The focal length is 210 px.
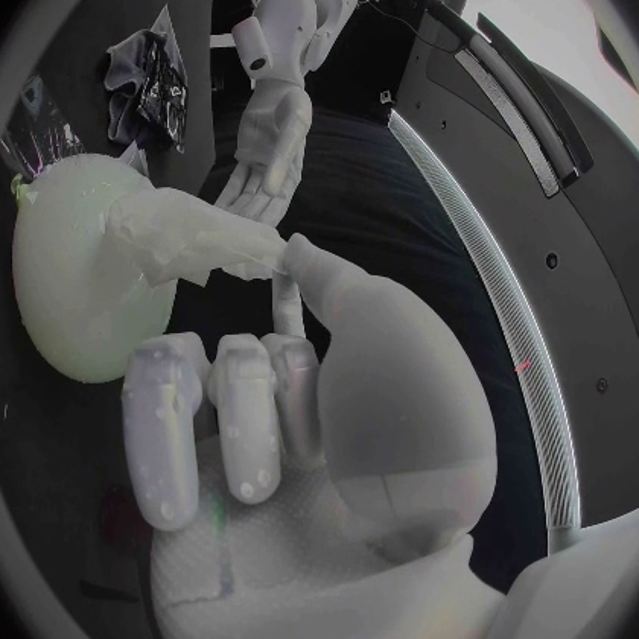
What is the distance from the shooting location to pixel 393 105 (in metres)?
1.979

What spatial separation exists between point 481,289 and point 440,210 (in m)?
0.661

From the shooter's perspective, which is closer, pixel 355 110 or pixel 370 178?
pixel 370 178

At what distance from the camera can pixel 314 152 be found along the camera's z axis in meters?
1.269

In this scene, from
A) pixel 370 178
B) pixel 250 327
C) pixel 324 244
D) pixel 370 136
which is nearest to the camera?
pixel 250 327

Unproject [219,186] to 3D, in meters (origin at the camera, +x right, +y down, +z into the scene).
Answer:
(-0.521, -0.550, 0.904)

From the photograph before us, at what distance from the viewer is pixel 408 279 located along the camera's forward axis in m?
0.994

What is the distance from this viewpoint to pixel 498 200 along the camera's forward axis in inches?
39.54

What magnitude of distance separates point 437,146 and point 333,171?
3.843 ft

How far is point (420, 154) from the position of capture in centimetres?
168.8

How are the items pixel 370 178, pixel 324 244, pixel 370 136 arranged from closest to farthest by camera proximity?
pixel 324 244 < pixel 370 178 < pixel 370 136

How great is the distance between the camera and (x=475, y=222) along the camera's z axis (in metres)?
1.220

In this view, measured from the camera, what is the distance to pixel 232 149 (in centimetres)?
106.4

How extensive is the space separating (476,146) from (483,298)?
0.980 metres

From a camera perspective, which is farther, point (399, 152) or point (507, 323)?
point (399, 152)

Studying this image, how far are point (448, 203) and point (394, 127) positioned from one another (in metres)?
1.273

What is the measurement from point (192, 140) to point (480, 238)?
1.735m

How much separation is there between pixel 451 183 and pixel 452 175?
5.8cm

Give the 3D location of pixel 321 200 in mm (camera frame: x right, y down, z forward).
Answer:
(10, -530, 1057)

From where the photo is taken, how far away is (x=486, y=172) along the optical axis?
3.472 ft

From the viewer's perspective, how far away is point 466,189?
4.128 feet

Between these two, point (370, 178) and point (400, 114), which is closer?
point (370, 178)

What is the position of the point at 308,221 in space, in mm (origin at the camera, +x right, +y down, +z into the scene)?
(-57, -386, 957)
